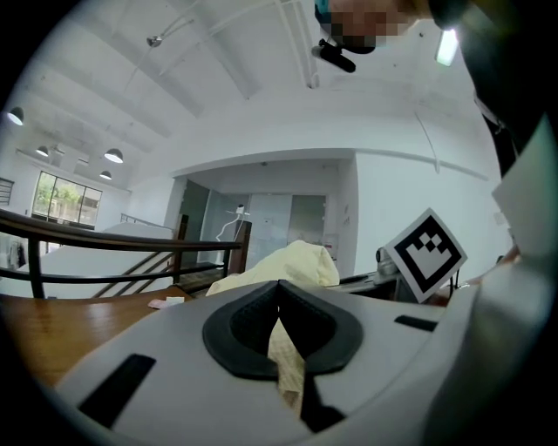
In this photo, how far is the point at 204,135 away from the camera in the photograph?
6.829 feet

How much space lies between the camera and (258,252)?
11.507ft

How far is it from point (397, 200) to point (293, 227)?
2.50 meters

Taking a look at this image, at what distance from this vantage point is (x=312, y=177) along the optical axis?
3320 mm

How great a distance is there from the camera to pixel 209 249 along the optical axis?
1.04 m

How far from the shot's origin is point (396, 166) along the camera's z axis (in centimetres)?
102.8

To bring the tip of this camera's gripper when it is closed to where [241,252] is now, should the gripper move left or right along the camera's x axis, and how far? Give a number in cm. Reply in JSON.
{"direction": "left", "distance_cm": 42.3}

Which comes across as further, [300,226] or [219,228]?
[219,228]

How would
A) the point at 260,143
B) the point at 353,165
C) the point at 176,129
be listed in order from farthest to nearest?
the point at 176,129 → the point at 260,143 → the point at 353,165

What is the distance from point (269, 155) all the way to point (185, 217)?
5.775 feet

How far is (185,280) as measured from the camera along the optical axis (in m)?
2.17

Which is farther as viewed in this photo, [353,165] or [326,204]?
[326,204]

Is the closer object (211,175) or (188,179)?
(188,179)

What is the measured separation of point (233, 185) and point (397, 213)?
414.6 centimetres

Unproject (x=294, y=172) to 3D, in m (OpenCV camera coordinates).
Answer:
(0.457, -1.272, 3.488)

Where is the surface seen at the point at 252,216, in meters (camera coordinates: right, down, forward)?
(-0.729, -0.074, 3.754)

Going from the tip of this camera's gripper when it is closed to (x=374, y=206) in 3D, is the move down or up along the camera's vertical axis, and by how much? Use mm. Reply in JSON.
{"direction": "up", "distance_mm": 166}

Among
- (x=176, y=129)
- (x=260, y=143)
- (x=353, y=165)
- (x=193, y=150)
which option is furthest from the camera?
(x=176, y=129)

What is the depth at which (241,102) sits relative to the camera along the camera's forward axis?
1914 mm

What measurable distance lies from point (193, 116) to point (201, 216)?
275.4 centimetres

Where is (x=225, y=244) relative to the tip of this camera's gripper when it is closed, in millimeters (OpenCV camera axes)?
(-526, 199, 1133)

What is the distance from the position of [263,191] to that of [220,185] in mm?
1600

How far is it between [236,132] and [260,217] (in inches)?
90.83

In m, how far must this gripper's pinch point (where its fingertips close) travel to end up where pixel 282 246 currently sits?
3.30

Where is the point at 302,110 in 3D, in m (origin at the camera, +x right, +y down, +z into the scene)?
(0.339, -1.458, 1.447)

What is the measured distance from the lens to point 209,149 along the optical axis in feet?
6.27

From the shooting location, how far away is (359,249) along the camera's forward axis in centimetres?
104.8
